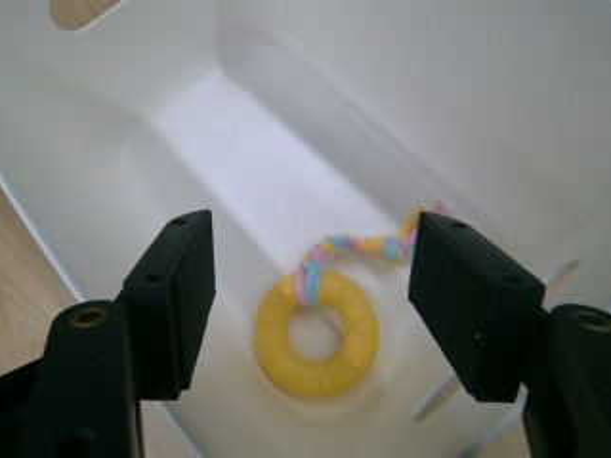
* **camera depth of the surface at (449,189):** 0.270 m
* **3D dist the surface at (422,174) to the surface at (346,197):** 0.051 m
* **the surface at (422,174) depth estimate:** 0.276 m
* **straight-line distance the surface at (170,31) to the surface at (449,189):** 0.208 m
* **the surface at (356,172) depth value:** 0.283 m
